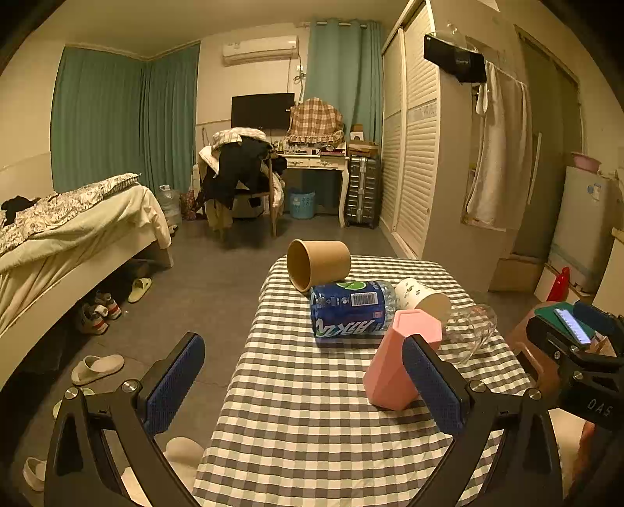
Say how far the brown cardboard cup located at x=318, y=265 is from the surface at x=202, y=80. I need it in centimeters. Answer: ~332.0 cm
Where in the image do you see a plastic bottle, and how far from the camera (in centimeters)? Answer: x=351, y=312, 28.7 cm
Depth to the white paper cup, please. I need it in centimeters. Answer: ~28.3 cm
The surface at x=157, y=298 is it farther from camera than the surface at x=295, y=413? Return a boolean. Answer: true
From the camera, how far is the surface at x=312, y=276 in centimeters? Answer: ~37.8 cm
